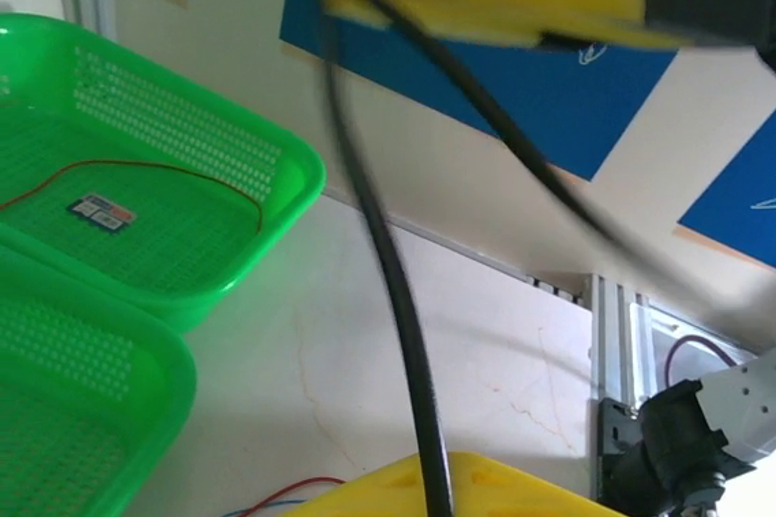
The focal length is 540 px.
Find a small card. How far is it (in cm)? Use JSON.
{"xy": [102, 209], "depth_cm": 53.0}
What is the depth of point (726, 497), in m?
0.574
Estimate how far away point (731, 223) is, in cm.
66.1
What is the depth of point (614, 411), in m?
0.585
